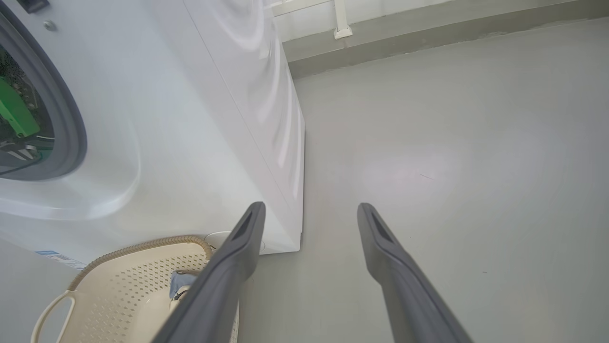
Which has the larger depth value, the wall skirting at column 428, row 33 or the spot at pixel column 339, row 275? -> The more distant is the wall skirting at column 428, row 33.
The spot at pixel column 62, row 212 and the spot at pixel column 470, row 82: which one is nearer to the camera? -> Going with the spot at pixel column 62, row 212.
Let me know the depth of the spot at pixel column 489, row 42. I need it in millimeters. -> Close to 829mm.
